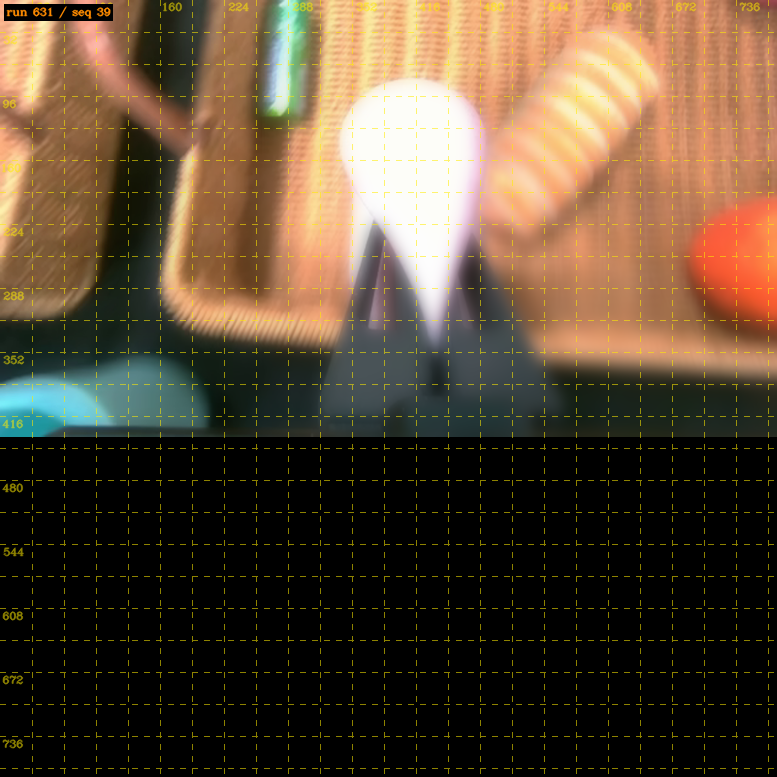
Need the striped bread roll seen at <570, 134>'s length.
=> approximately 140mm
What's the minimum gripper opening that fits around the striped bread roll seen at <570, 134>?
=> approximately 64mm
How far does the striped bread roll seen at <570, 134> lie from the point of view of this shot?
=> approximately 226mm
